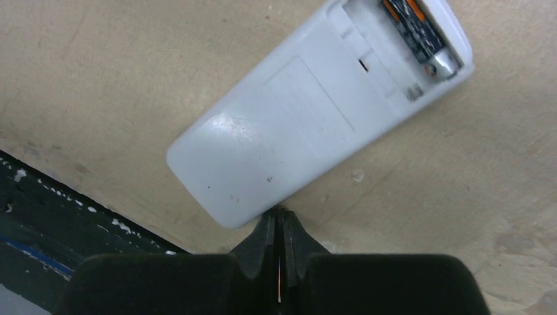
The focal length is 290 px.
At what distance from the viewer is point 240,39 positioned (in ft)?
0.420

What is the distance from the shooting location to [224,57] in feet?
0.434

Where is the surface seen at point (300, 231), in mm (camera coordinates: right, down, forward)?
(6, 26, 106)

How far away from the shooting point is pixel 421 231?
0.141 meters

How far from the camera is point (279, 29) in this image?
12.3 centimetres

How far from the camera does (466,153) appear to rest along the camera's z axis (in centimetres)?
12.5

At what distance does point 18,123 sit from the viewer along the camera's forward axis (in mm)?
171

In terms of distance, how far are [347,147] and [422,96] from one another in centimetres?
3.4

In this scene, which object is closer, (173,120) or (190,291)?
(190,291)

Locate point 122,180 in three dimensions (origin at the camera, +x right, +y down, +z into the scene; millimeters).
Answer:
(-97, 12, 170)

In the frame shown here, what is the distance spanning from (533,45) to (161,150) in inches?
6.82

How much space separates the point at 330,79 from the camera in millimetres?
110

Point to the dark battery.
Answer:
(417, 29)

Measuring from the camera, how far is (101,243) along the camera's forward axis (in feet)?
0.614

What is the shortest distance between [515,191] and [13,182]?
28.7cm

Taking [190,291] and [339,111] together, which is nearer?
[190,291]

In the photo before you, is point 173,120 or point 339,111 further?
point 173,120

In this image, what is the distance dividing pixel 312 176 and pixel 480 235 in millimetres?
87
